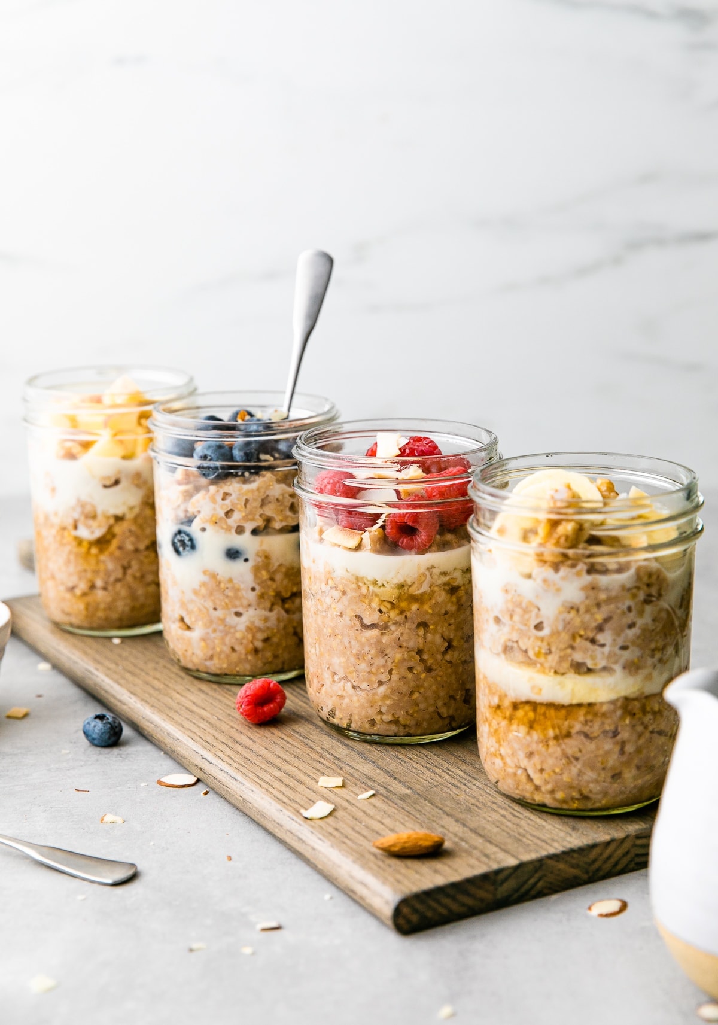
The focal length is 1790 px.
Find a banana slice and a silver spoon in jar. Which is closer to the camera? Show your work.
Banana slice: pixel (558, 486), depth: about 71.9 cm
Silver spoon in jar: pixel (306, 309), depth: about 86.6 cm
Comparison: 71.9 < 86.6
Closer to the camera: banana slice
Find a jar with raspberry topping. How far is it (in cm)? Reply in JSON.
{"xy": [391, 574], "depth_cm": 77.8}
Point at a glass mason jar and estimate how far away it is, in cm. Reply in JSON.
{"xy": [580, 624], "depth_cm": 70.2}
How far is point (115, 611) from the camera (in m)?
0.961
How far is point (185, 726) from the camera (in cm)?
83.1
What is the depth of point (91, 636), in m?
0.971
